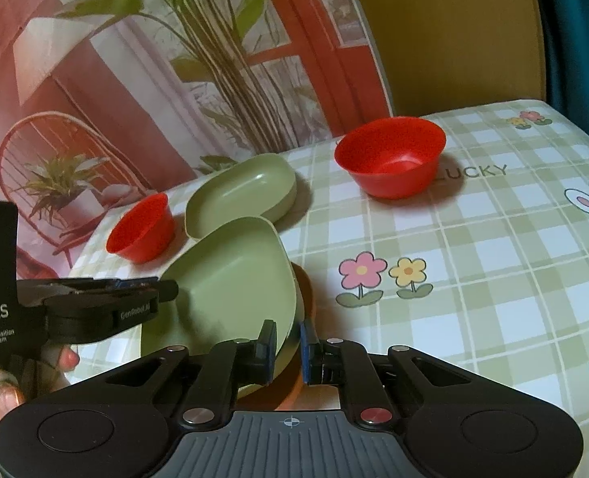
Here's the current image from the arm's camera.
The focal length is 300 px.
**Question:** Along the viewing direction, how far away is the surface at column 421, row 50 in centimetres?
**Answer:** ~37 centimeters

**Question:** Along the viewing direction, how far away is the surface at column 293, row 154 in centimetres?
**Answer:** ~46 centimeters

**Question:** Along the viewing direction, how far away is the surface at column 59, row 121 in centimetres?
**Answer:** ~44 centimeters

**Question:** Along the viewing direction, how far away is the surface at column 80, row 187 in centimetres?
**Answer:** ~58 centimeters

